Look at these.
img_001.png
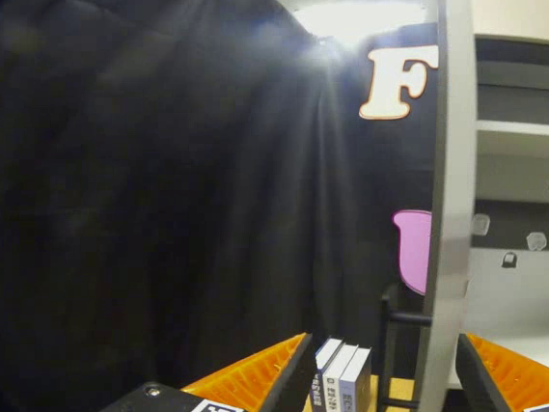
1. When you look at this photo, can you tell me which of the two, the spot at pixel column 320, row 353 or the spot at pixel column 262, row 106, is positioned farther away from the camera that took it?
spot at pixel column 262, row 106
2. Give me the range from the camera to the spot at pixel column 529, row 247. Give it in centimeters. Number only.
44.0
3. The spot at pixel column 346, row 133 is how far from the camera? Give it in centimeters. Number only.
84.7
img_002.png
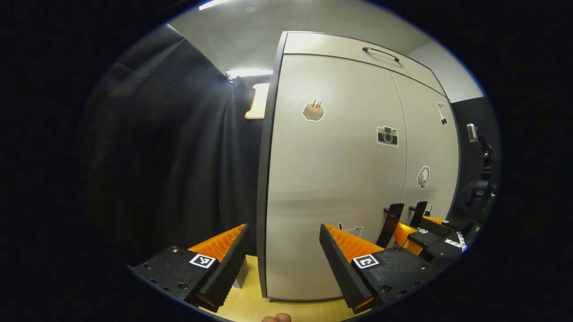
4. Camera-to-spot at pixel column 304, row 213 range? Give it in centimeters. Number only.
22.4
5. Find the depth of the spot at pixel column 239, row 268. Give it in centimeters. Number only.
8.6
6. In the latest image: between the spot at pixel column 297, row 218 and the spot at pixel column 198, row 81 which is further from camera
spot at pixel column 198, row 81
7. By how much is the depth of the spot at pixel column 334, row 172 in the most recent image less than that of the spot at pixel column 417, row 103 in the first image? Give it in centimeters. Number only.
51.1
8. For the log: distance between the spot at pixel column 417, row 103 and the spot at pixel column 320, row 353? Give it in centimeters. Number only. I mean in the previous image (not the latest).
74.6
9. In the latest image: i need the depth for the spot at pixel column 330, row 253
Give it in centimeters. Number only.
9.6
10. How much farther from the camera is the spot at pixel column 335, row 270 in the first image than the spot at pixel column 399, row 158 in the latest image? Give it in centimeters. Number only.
62.9
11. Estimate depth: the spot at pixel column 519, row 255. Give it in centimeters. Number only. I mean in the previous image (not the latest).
45.3
